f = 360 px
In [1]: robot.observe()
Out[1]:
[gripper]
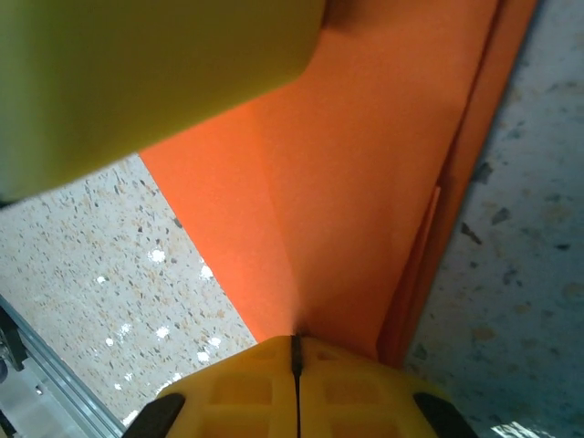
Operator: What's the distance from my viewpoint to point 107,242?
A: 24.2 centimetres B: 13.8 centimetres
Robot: B
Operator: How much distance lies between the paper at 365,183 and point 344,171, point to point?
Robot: 0.4 centimetres
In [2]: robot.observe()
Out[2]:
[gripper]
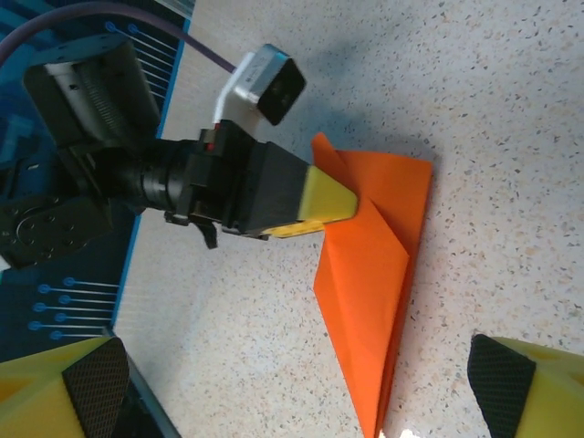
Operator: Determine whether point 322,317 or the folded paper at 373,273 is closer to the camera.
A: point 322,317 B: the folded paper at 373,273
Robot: B
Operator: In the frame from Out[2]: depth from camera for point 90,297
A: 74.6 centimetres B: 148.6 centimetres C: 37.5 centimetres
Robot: A
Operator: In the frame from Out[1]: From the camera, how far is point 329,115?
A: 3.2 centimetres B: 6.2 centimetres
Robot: B
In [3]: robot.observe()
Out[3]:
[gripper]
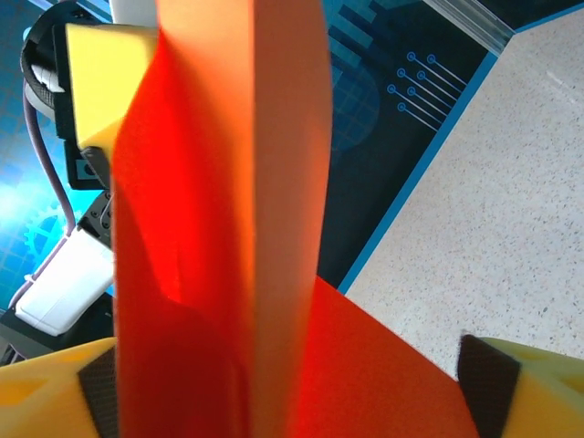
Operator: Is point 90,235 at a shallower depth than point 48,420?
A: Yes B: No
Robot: B
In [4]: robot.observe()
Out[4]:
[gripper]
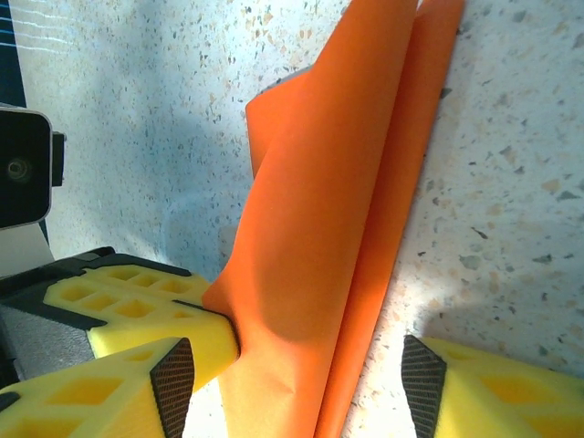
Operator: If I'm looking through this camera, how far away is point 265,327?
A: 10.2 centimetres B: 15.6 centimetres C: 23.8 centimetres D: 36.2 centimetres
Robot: A
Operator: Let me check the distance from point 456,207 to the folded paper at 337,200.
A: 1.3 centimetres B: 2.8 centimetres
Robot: B
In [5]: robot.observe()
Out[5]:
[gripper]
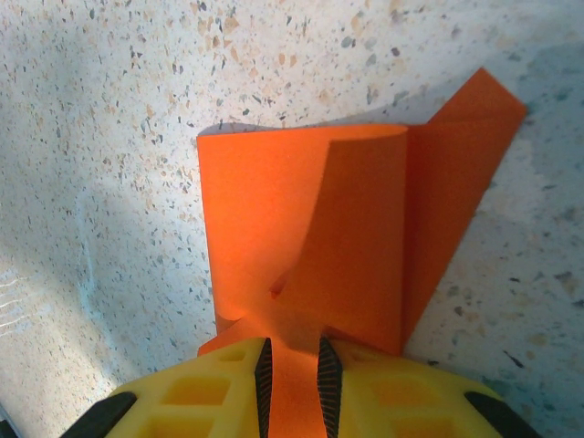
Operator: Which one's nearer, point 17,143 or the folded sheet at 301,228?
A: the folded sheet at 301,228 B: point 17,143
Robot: A
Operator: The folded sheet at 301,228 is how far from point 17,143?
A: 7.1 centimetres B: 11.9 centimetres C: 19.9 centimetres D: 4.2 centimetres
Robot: C
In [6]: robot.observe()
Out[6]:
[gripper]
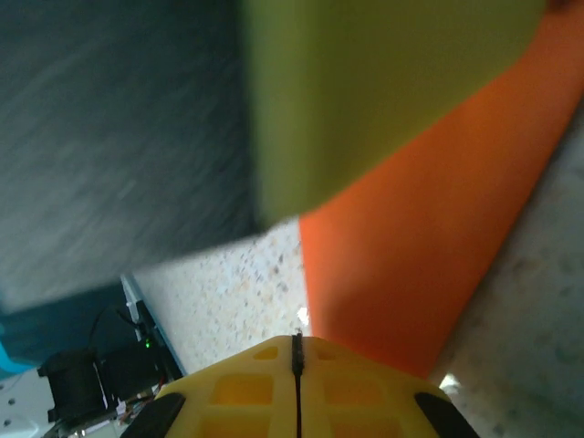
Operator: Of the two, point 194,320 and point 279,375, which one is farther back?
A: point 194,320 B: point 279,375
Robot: A
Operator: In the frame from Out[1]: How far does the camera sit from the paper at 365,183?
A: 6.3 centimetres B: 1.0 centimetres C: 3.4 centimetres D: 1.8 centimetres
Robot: A
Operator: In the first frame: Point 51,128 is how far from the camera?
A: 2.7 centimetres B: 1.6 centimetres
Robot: A
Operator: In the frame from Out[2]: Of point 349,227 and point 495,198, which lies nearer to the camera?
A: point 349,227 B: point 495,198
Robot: B
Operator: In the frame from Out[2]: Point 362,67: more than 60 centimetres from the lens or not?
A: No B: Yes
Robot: A
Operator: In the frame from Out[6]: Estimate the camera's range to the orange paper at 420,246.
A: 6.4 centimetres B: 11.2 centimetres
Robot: A
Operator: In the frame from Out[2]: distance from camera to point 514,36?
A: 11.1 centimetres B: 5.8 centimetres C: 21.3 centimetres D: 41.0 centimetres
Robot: C
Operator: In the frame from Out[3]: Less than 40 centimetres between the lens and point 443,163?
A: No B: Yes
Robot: A
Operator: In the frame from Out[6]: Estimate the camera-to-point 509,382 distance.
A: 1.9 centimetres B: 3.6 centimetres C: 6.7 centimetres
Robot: C
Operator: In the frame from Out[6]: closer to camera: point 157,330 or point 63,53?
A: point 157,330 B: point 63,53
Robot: B
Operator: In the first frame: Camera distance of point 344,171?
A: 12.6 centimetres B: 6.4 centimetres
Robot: B
